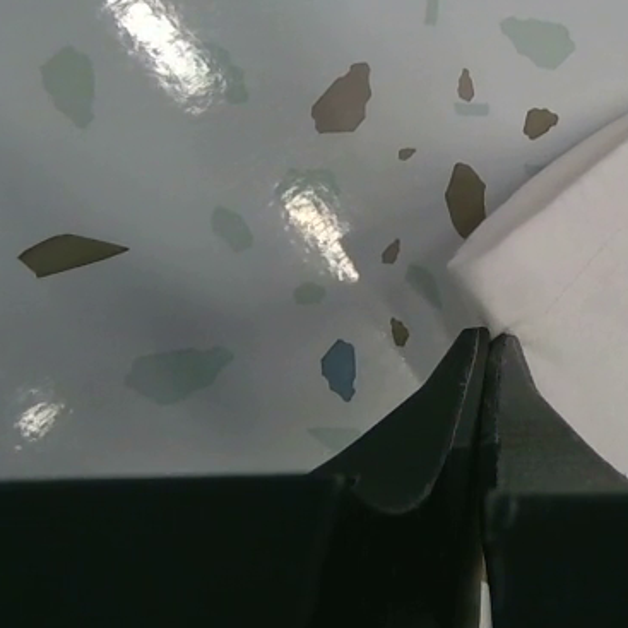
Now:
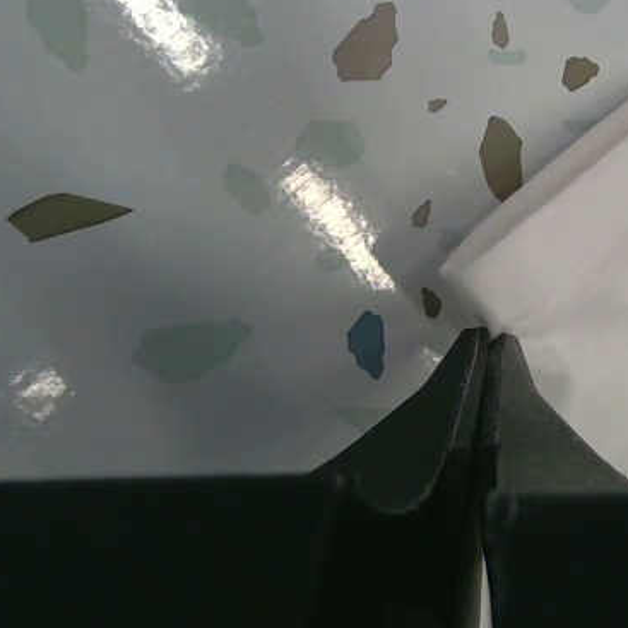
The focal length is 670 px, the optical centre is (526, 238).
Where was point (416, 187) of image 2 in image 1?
[387, 227]
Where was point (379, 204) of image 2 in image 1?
[352, 243]
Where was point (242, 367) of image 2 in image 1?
[224, 389]
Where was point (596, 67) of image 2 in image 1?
[555, 117]
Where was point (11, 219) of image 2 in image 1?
[21, 257]
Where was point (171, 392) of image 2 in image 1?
[159, 412]
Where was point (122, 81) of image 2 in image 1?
[122, 135]
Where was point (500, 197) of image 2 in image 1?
[465, 236]
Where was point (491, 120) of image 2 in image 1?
[457, 166]
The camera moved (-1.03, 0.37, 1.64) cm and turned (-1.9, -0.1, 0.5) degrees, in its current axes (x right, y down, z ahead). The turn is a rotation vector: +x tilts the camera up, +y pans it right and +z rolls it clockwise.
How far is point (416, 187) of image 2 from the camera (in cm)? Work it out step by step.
In image 1: (387, 227)
Lens distortion: small
Without the rotation = (387, 227) rotated by (1.9, 0.1, -0.5) degrees = (388, 206)
Parallax in x = 388 - 416 = -28 px
Pixels from centre = 388 - 526 = -138 px
Depth = (focal length * move right - pixels from centre * move ahead) / parallax = (670 * (-1.03) - (-138) * 1.64) / (-28) = (-690.1 - (-226.32)) / (-28) = -463.78 / (-28) = 16.6 cm
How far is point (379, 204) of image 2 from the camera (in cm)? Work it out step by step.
In image 1: (352, 243)
Lens distortion: small
Without the rotation = (352, 243) rotated by (1.9, 0.1, -0.5) degrees = (353, 222)
Parallax in x = 353 - 379 = -26 px
Pixels from centre = 353 - 526 = -173 px
Depth = (focal length * move right - pixels from centre * move ahead) / parallax = (670 * (-1.03) - (-173) * 1.64) / (-26) = (-690.1 - (-283.72)) / (-26) = -406.38 / (-26) = 15.6 cm
